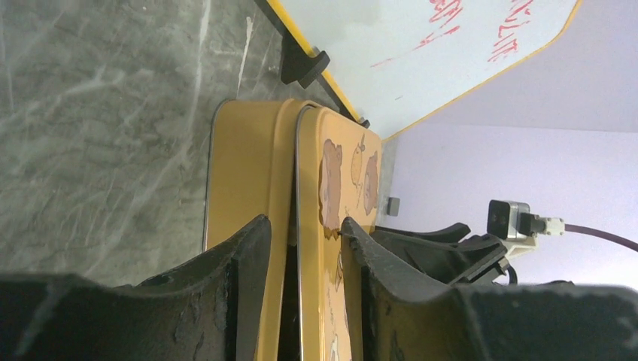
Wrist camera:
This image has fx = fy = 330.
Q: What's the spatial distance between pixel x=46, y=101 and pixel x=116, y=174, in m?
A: It comes to 0.040 metres.
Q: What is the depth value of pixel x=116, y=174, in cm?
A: Approximately 14.7 centimetres.
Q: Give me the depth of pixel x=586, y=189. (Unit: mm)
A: The depth is 666 millimetres.
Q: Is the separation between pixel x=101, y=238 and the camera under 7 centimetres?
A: no
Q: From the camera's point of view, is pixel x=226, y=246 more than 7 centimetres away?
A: yes
